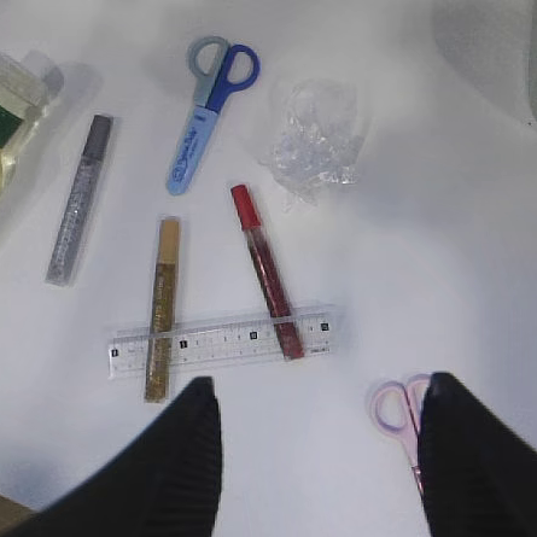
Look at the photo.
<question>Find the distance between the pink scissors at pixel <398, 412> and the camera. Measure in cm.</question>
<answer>39.9 cm</answer>
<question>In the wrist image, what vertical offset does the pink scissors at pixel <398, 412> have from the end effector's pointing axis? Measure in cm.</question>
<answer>Down by 18.1 cm</answer>
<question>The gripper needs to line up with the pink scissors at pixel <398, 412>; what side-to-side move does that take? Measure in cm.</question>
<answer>Right by 5.9 cm</answer>
